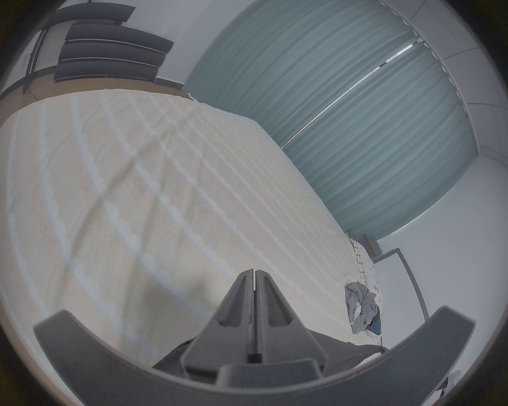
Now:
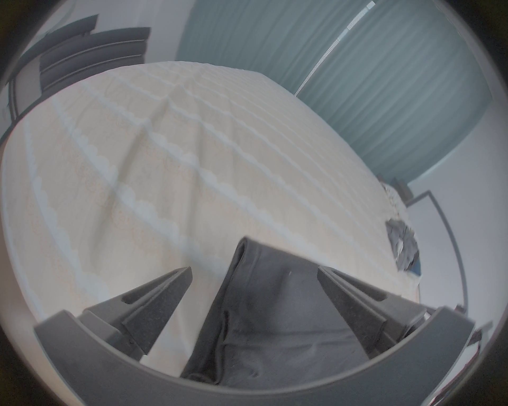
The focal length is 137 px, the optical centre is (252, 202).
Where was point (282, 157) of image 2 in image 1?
[236, 236]
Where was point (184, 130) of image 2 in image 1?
[137, 203]
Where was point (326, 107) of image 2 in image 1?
[310, 162]
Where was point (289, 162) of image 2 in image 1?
[242, 241]
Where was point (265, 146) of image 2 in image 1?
[220, 223]
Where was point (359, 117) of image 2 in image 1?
[340, 175]
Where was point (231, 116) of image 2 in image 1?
[196, 183]
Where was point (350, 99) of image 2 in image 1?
[334, 158]
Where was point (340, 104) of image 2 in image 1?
[323, 161]
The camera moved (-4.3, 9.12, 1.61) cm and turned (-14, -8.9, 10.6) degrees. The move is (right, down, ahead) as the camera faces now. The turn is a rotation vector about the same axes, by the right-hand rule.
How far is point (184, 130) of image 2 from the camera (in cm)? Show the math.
In image 1: (137, 203)
Lens distortion: too large to triangulate
Estimated depth: about 17.3 cm
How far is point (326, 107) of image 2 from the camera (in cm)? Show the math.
In image 1: (310, 162)
Lens distortion: too large to triangulate
Estimated depth: about 107.6 cm
